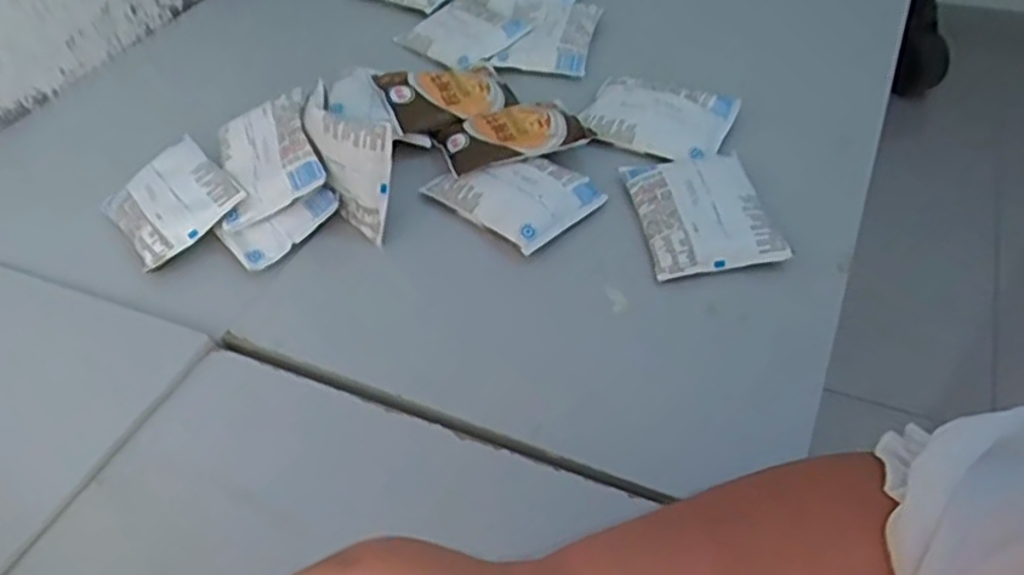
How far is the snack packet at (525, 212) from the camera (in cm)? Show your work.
Endpoints: (419, 189), (607, 198)
Actual size ≈ 15.6 cm
Size in pixels = √((607 − 419)² + (198 − 189)²) = 188 px
Focal length ≈ 750 px
Distance from the camera = focal length × actual size ÷ size in pixels = 750 × 15.6 ÷ 188 = 62.2 cm
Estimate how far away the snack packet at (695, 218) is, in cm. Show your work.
Endpoints: (653, 270), (790, 246)
Actual size ≈ 10.9 cm
Size in pixels = √((790 − 653)² + (270 − 246)²) = 139 px
Distance from the camera = focal length × actual size ÷ size in pixels = 750 × 10.9 ÷ 139 = 58.8 cm
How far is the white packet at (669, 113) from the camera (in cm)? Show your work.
Endpoints: (579, 113), (722, 143)
Actual size ≈ 13.1 cm
Size in pixels = √((722 − 579)² + (143 − 113)²) = 146 px
Distance from the camera = focal length × actual size ÷ size in pixels = 750 × 13.1 ÷ 146 = 67.3 cm
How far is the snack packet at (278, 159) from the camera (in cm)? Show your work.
Endpoints: (220, 223), (326, 173)
Actual size ≈ 9.6 cm
Size in pixels = √((326 − 220)² + (223 − 173)²) = 117 px
Distance from the camera = focal length × actual size ÷ size in pixels = 750 × 9.6 ÷ 117 = 61.5 cm
